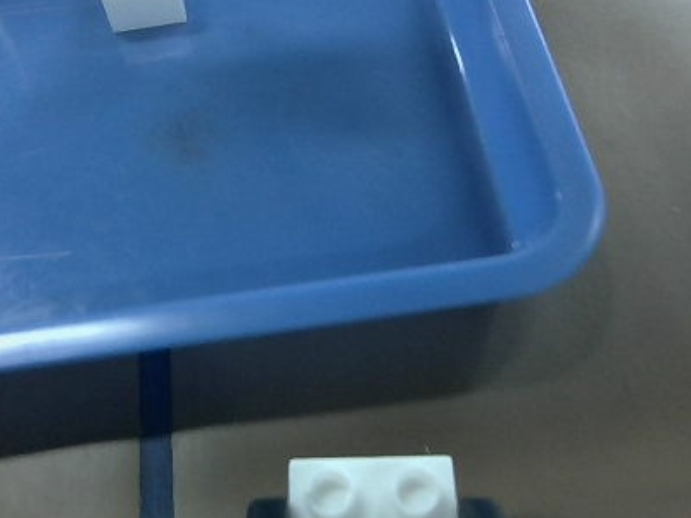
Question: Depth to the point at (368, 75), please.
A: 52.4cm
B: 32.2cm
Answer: B

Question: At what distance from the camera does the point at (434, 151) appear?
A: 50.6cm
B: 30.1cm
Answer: B

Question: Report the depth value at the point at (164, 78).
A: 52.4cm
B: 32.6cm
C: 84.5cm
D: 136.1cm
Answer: B

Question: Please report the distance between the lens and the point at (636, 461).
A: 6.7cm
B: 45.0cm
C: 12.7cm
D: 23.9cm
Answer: D

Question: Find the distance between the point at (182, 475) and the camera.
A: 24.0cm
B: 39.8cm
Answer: A

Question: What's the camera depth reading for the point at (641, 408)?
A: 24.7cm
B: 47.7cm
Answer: A

